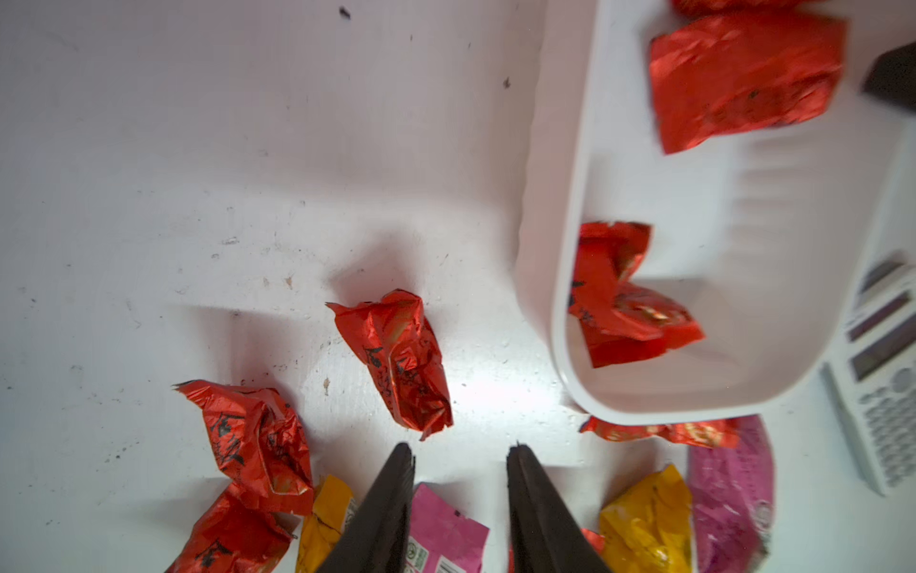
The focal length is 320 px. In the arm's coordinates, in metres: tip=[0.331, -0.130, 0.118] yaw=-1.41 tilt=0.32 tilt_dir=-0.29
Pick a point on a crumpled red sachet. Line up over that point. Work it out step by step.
Crumpled red sachet: at (396, 362)
Going straight down, the gripper lands at: (436, 348)
Error right in the picture ≈ -0.021 m
Error up in the picture ≈ 0.000 m
Picture right, in the arm's axes = (cos(yaw), sin(yaw)) = (cos(-1.41), sin(-1.41)) = (0.160, -0.987)
Picture up, in the arm's axes = (-sin(yaw), cos(yaw)) = (0.987, 0.160)
Move = error right × picture right + error up × picture up = -0.021 × (0.160, -0.987) + 0.000 × (0.987, 0.160) = (-0.003, 0.021) m
Target = tip + move = (0.331, -0.130) + (-0.003, 0.021) = (0.328, -0.109) m
Distance to move = √((-0.003)² + 0.021²) = 0.021 m
Lined up before the move (within 0.02 m)? 0.021 ≥ 0.02, so no
